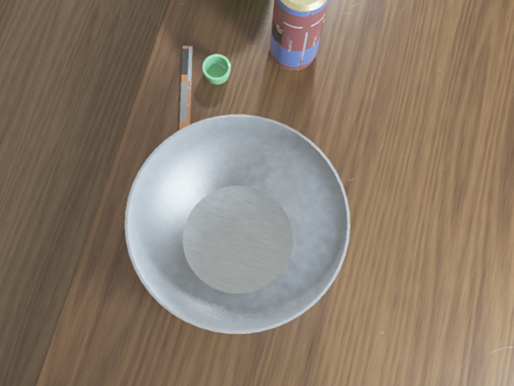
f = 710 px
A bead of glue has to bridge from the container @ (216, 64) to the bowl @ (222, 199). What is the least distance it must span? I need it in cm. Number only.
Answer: 8.9
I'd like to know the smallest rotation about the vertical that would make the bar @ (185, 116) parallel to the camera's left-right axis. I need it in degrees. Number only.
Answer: 90
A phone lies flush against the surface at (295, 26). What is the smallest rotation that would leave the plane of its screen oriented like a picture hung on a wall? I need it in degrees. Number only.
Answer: 0
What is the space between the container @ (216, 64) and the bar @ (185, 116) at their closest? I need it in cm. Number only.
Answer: 1.4
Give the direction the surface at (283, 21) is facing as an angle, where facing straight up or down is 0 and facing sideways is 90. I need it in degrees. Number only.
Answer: 90
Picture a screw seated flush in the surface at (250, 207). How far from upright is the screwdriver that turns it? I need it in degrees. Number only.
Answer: 0
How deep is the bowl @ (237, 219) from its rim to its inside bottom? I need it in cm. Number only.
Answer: 8.3
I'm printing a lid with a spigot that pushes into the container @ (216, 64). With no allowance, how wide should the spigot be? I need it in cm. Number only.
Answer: 2.6
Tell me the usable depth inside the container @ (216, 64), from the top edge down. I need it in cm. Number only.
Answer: 1.4
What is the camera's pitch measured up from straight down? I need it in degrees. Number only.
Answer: 16
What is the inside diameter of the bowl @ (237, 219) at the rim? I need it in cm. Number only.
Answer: 20.3
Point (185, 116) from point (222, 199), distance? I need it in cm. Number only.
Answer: 10.3
